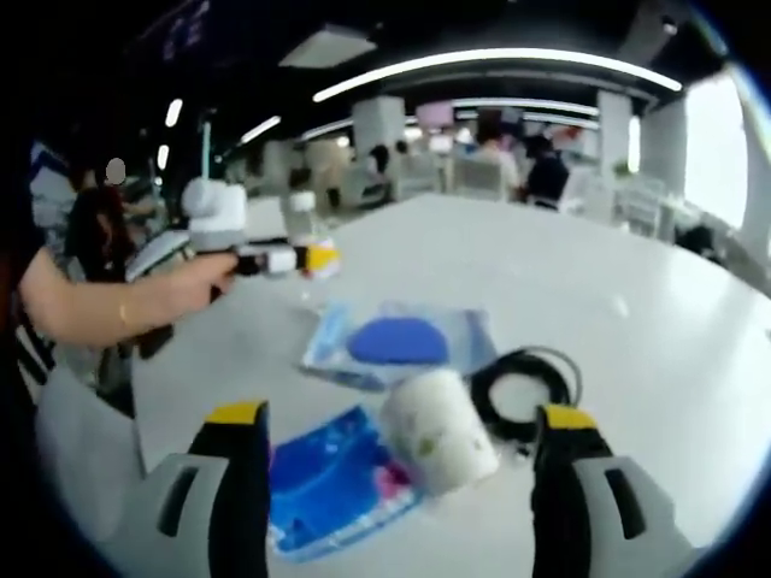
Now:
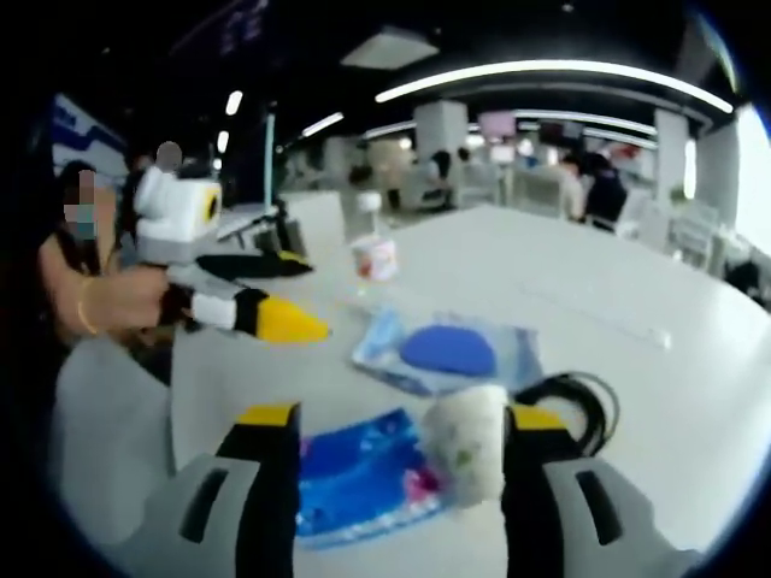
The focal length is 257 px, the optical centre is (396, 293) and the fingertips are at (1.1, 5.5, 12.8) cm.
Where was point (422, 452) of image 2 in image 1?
[386, 447]
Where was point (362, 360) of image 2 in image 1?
[312, 363]
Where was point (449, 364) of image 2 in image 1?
[400, 355]
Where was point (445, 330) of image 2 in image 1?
[392, 322]
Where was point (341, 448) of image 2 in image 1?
[305, 454]
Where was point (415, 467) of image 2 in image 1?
[382, 463]
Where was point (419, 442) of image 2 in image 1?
[380, 437]
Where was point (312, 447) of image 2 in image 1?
[277, 456]
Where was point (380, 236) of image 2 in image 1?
[318, 236]
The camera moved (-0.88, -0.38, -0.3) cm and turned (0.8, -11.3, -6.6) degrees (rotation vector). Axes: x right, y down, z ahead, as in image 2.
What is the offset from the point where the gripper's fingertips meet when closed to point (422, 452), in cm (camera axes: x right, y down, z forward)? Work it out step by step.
Match in image 1: (386, 447)
Lens distortion: too large to triangulate
Depth by eye ≈ 16.9 cm
Right of the camera ≈ 2.0 cm
Down from the camera ≈ 12.2 cm
From the fingertips = (right, down, depth) - fingertips = (2.0, 12.2, 16.9) - (1.1, 5.5, 12.8) = (0.9, 6.7, 4.1) cm
If I closed now, would that point be between the fingertips? no
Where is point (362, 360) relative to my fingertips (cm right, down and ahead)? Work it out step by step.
Match in image 1: (312, 363)
Lens distortion: small
Without the rotation = (312, 363) rotated by (-0.8, 11.3, 6.6) degrees = (358, 357)
Disparity in x = 358 - 362 = -4 px, too small to triangulate
Depth by eye ≈ 28.6 cm
Right of the camera ≈ -4.0 cm
Down from the camera ≈ 7.7 cm
From the fingertips = (right, down, depth) - fingertips = (-4.0, 7.7, 28.6) - (1.1, 5.5, 12.8) = (-5.1, 2.2, 15.8) cm
If I closed now, would that point be between the fingertips? no
